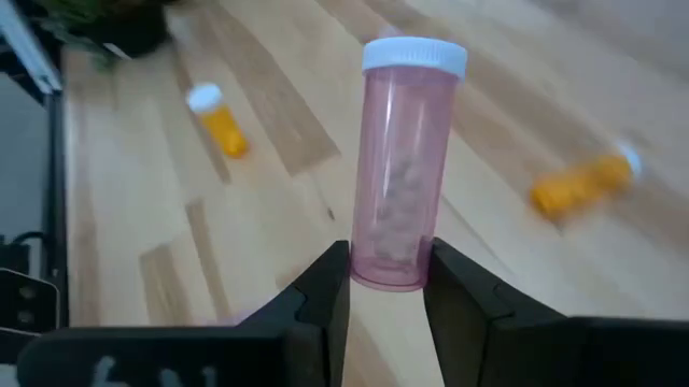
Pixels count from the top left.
If a cloth is pulled across the picture starting from the right edge, which gets covered first: the pink bottle seen at (415,66) or the small orange bottle seen at (209,108)?
Answer: the pink bottle
From the camera's perspective, is 'to the left of the small orange bottle seen at (209,108)' a wrong description of where the pink bottle seen at (415,66) is?
Answer: yes
A rangefinder aimed at the small orange bottle seen at (209,108) accidentally measured the pink bottle seen at (415,66) instead. Is the resulting reading for the small orange bottle seen at (209,108) too high or too low?
Answer: too low
If a second camera were placed far out along the first camera's view direction, facing back at it, which object would it see as more distant, the small orange bottle seen at (209,108) or the pink bottle seen at (415,66)?
Answer: the pink bottle
